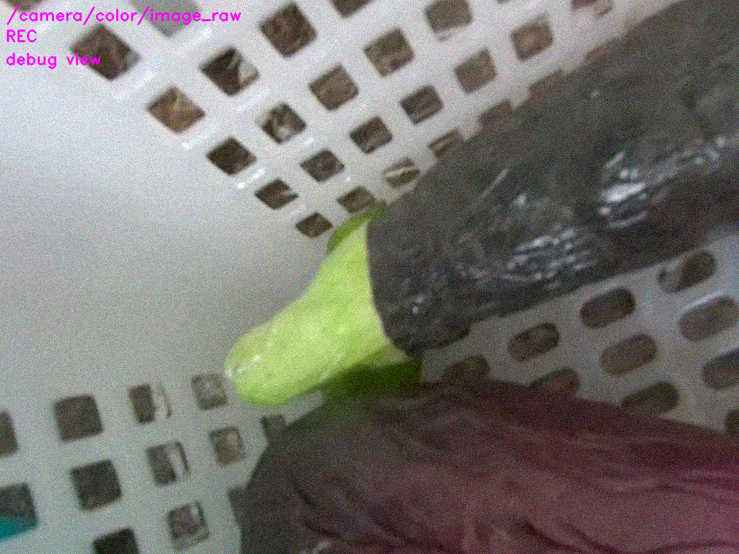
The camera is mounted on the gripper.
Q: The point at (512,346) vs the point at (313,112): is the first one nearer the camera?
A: no
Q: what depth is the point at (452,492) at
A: 108 mm
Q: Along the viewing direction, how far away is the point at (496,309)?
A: 123 mm
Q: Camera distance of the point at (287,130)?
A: 129 mm
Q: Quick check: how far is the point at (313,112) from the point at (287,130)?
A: 8 mm
